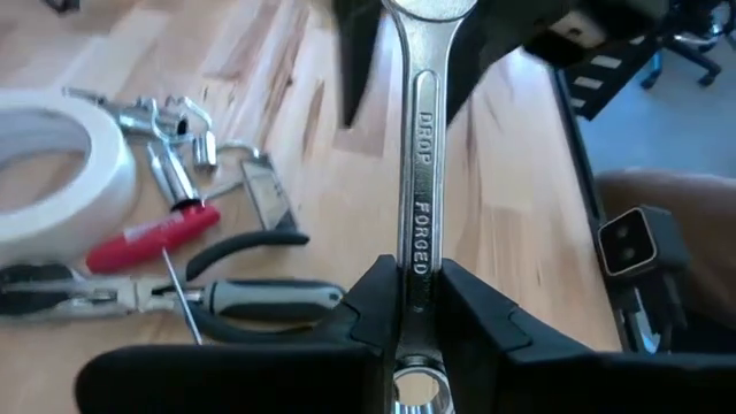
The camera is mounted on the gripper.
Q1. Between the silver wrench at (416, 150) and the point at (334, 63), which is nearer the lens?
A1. silver wrench at (416, 150)

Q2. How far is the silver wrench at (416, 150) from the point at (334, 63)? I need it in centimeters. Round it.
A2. 33

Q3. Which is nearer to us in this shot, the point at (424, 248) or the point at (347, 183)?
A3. point at (424, 248)

